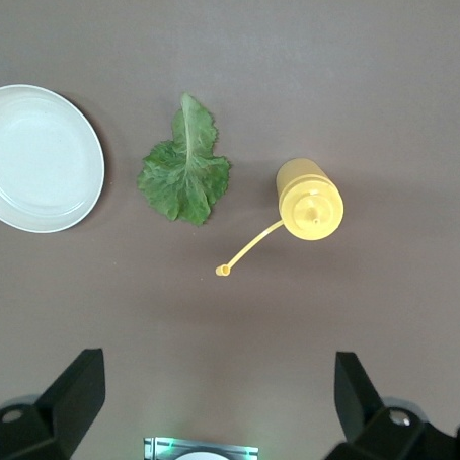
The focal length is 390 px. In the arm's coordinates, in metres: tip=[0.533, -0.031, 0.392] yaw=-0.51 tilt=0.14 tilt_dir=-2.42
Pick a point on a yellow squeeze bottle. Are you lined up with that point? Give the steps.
Yellow squeeze bottle: pixel (309, 200)
Going straight down, the gripper lands at: (251, 192)
Offset right in the image ≈ 0.060 m
Offset up in the image ≈ 0.023 m (measured parallel to the ground, though from here the point appears below the landing spot)
Image right, in the arm's axes = (cos(yaw), sin(yaw)) = (cos(-0.51), sin(-0.51)) = (0.873, -0.488)
Image up, in the arm's axes = (-sin(yaw), cos(yaw)) = (0.488, 0.873)
Move = offset right × image right + offset up × image up = 0.060 × (0.873, -0.488) + 0.023 × (0.488, 0.873) = (0.064, -0.009) m
Target = tip + move = (0.533, -0.031) + (0.064, -0.009) = (0.597, -0.040) m
Distance to move = √(0.064² + (-0.009)²) = 0.065 m
Lined up (within 0.02 m)? 0.065 ≥ 0.02, so no
